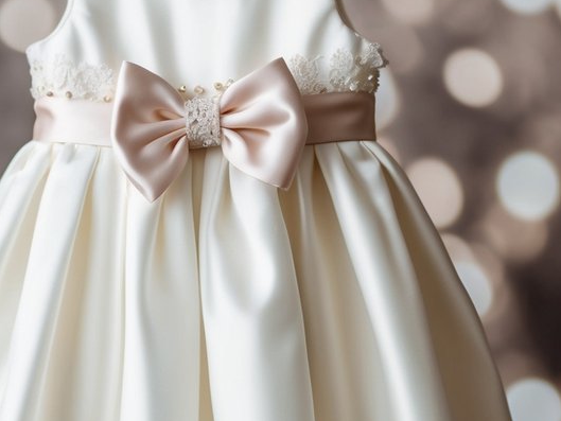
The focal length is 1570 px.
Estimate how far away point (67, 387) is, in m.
0.916
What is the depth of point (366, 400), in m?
0.923
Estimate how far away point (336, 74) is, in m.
0.954
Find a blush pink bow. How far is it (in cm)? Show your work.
Position in the image: (243, 125)
Edge pixels: (111, 127), (307, 123)
Span in the image = sqrt((307 - 111)^2 + (127 - 123)^2) = 196 px
Real span ≈ 11.4 cm
Depth = focal length * real span / span in the image = 1570 * 11.4 / 196 = 91.3 cm
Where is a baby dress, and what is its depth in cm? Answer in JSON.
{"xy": [208, 402], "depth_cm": 93.0}
